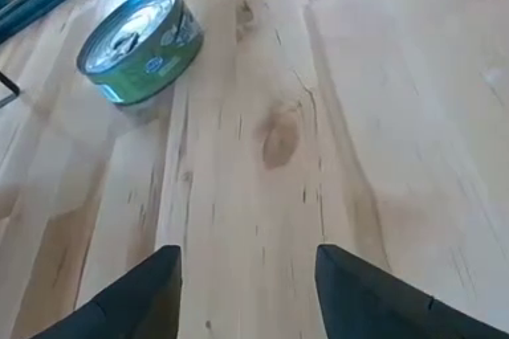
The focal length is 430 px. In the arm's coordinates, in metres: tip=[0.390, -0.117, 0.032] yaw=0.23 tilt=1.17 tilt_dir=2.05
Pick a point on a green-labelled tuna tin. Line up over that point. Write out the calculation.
Green-labelled tuna tin: at (139, 50)
Where the gripper would land: (314, 330)
Gap right in the picture ≈ -0.068 m
Gap up in the picture ≈ 0.180 m
Picture right, in the arm's axes = (cos(yaw), sin(yaw)) = (cos(0.23), sin(0.23)) = (0.974, 0.228)
Picture up, in the arm's axes = (-sin(yaw), cos(yaw)) = (-0.228, 0.974)
Move = gap right × picture right + gap up × picture up = -0.068 × (0.974, 0.228) + 0.180 × (-0.228, 0.974) = (-0.107, 0.160) m
New position = tip + move = (0.390, -0.117) + (-0.107, 0.160) = (0.283, 0.043) m
Length of the move = √((-0.107)² + 0.160²) = 0.192 m
Lined up before moving (within 0.02 m)? 0.192 ≥ 0.02, so no
